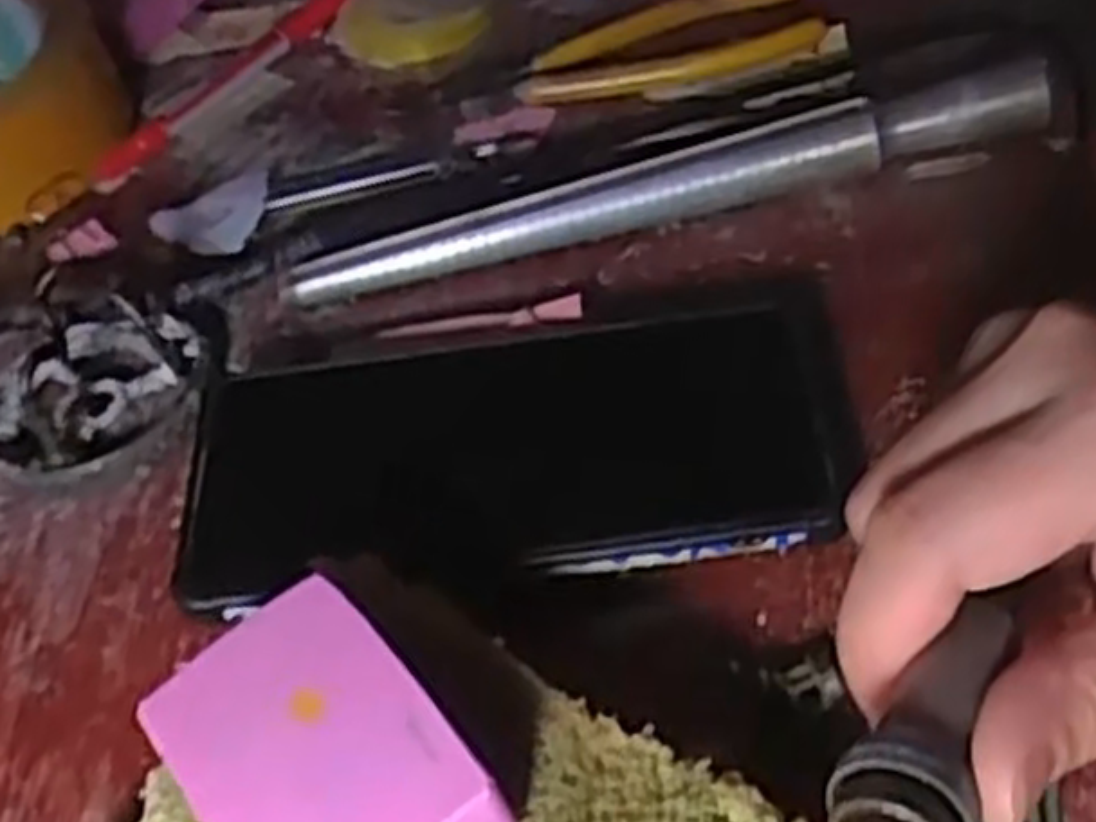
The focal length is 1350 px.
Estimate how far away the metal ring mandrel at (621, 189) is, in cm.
41.8
